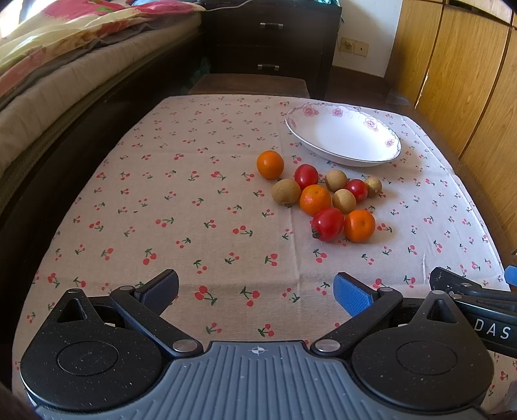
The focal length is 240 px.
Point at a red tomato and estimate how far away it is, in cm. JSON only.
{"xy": [327, 223], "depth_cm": 22.1}
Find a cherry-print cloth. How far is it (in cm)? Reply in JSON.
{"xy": [180, 197], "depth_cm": 26.2}
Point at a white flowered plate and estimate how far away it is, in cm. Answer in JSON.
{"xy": [343, 134], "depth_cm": 37.3}
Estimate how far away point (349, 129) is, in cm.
38.3
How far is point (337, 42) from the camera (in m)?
1.077
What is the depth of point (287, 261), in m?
0.219
